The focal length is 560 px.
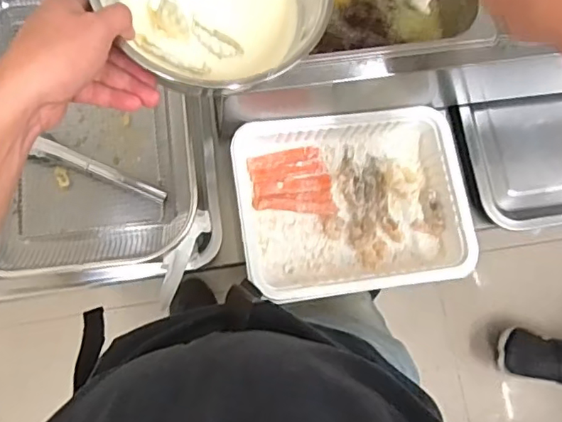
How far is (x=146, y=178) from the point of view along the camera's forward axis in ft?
2.191

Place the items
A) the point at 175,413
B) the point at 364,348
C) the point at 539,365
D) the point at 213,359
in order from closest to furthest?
1. the point at 175,413
2. the point at 213,359
3. the point at 364,348
4. the point at 539,365

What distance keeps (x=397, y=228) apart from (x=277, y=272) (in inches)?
5.99

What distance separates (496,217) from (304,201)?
0.773 ft

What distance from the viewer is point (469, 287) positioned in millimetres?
1485

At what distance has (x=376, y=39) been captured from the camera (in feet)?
2.034

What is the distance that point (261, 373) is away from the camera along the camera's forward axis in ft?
1.090

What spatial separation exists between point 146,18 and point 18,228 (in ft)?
1.049

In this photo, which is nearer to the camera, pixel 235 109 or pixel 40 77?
pixel 40 77

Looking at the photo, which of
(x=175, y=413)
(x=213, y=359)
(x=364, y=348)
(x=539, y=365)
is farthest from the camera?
(x=539, y=365)

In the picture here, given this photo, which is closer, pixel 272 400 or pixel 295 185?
pixel 272 400

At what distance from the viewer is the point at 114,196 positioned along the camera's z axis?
0.660 m

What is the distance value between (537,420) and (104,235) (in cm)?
114.3

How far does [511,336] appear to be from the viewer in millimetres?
1382

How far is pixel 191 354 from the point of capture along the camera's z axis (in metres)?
0.359

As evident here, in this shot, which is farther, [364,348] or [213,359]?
[364,348]

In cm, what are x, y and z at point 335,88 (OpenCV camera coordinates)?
(6.6, -15.1, 68.1)

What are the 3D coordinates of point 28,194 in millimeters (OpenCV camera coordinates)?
(-304, -19, 643)

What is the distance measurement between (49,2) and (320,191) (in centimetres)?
39.7

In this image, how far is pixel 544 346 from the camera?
1.377 metres

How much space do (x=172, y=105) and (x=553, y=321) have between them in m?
1.141

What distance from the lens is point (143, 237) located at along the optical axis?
25.70 inches

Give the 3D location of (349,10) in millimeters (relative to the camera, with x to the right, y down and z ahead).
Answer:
(78, -228, 621)
